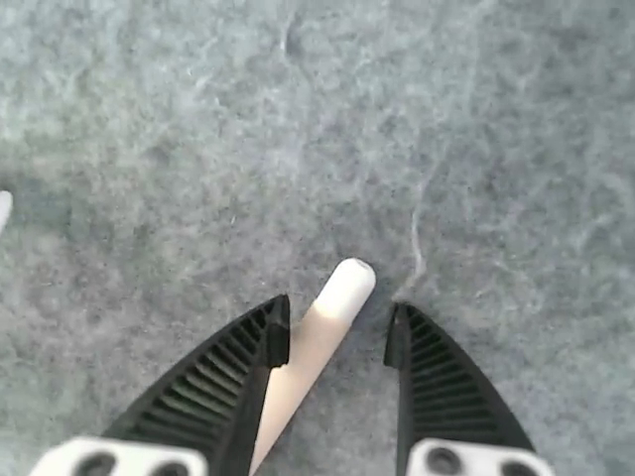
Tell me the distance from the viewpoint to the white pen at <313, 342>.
5.3 inches.

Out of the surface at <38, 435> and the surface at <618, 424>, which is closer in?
The surface at <618, 424>.

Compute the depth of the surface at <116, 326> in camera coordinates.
6.2 inches.

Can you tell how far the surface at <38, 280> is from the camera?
6.4 inches.

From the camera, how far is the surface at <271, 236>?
5.6 inches.

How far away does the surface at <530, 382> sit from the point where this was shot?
5.0 inches.

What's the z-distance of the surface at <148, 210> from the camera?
5.9 inches.

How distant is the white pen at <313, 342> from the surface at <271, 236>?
1.4 inches.

